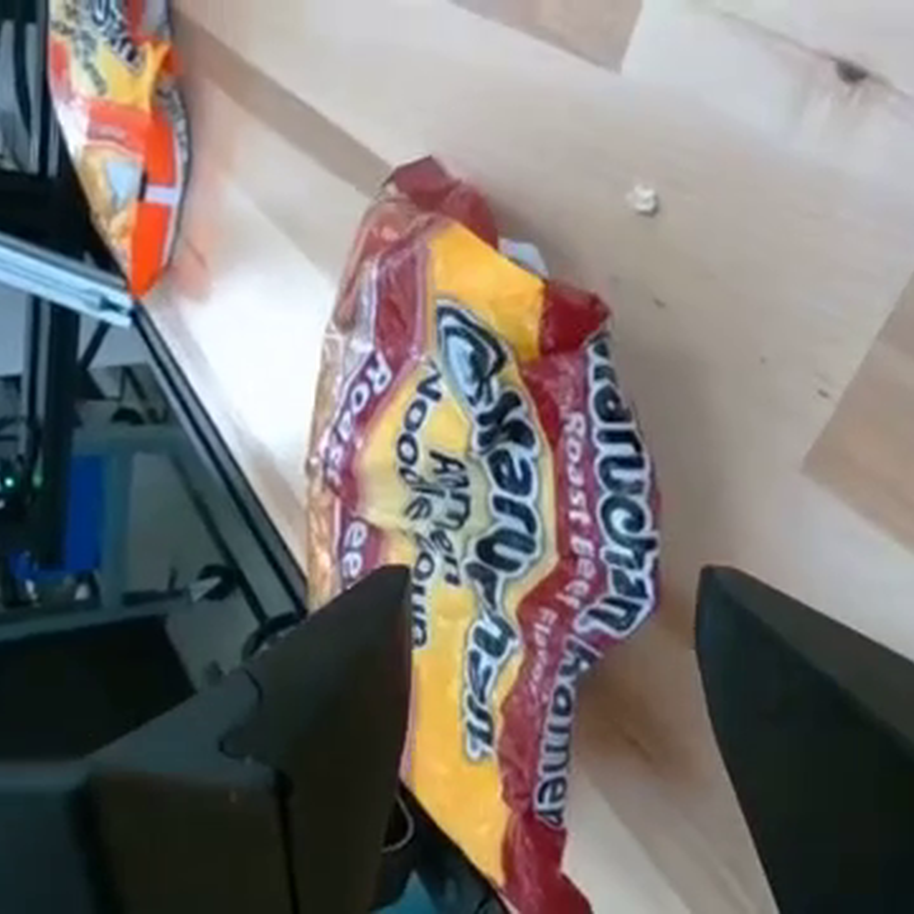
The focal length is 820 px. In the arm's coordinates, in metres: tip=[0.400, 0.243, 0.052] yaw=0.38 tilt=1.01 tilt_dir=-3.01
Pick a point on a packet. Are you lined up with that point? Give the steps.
Packet: at (481, 468)
Going straight down, the gripper lands at: (797, 550)
Gap right in the picture ~ -0.041 m
Gap up in the picture ~ 0.011 m
Picture right, in the arm's axes = (cos(yaw), sin(yaw)) = (cos(0.38), sin(0.38)) = (0.929, 0.371)
Picture up, in the arm's axes = (-sin(yaw), cos(yaw)) = (-0.371, 0.929)
Move = gap right * picture right + gap up * picture up = -0.041 * (0.929, 0.371) + 0.011 * (-0.371, 0.929) = (-0.042, -0.005) m
Goal = tip + move = (0.400, 0.243) + (-0.042, -0.005) = (0.358, 0.238) m
Length of the move = sqrt((-0.042)**2 + (-0.005)**2) = 0.042 m
Lined up (within 0.02 m)? 0.042 >= 0.02, so no
